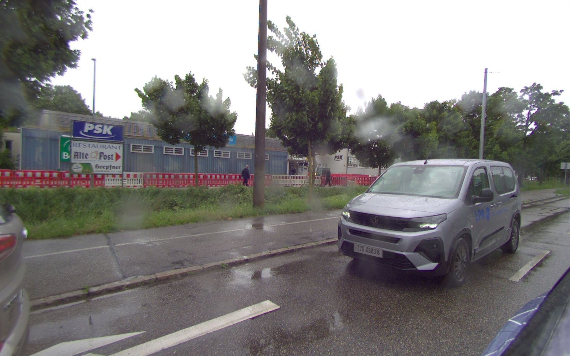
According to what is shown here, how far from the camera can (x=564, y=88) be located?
35.2 metres

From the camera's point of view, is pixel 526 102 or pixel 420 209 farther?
pixel 526 102

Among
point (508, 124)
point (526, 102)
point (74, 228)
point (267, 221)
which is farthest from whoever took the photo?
point (526, 102)

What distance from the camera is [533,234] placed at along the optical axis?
25.6 ft

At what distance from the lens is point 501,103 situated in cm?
3516

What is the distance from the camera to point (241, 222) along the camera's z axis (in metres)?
9.08

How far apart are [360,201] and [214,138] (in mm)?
13744

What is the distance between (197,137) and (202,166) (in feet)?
59.1

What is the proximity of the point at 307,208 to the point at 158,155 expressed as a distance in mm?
24003

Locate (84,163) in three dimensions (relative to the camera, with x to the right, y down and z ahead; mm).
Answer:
(-9027, -494, 13553)

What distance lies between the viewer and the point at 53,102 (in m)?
48.7

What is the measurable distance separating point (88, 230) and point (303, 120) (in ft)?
24.3

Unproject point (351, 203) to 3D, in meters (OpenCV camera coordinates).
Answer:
(1.13, 0.44, 4.77)

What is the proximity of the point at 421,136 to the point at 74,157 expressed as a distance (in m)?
17.5

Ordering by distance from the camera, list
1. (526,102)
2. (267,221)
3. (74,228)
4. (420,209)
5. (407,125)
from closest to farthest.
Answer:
1. (420,209)
2. (74,228)
3. (267,221)
4. (407,125)
5. (526,102)

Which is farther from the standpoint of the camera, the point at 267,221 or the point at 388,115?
the point at 388,115

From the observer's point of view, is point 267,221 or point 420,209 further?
point 267,221

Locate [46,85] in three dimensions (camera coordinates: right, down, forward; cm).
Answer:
(-525, -192, 660)

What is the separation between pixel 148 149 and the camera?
29.7m

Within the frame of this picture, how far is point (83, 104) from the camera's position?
169ft

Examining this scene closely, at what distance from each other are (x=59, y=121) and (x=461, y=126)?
42115 mm

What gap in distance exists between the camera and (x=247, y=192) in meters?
12.2

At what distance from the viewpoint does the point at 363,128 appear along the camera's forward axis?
1087 inches
